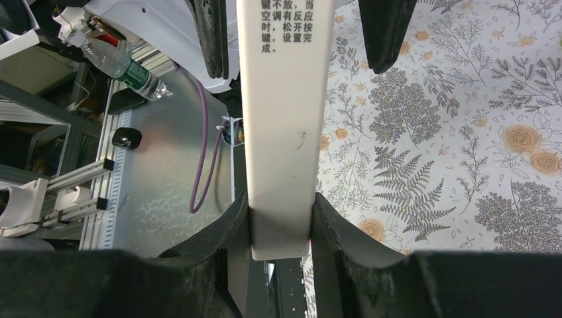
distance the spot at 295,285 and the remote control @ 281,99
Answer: 0.412 m
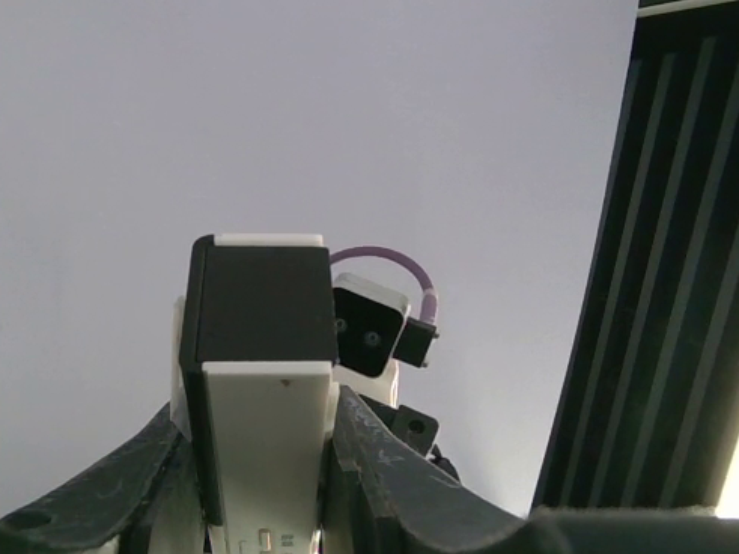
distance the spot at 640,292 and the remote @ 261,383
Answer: 2.751 m
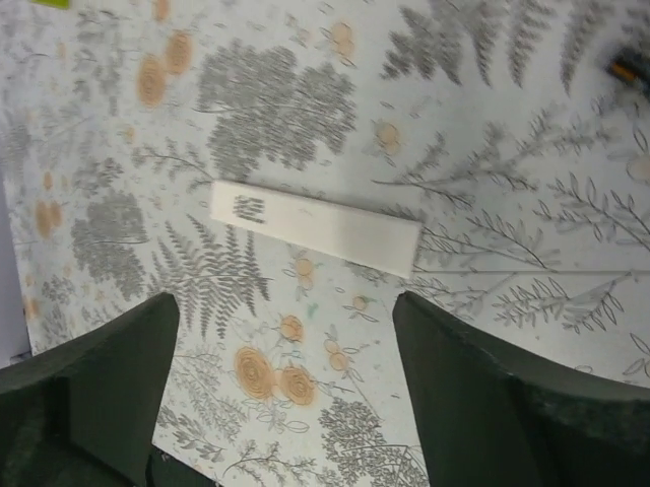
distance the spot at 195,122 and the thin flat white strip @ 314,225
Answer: 0.125 m
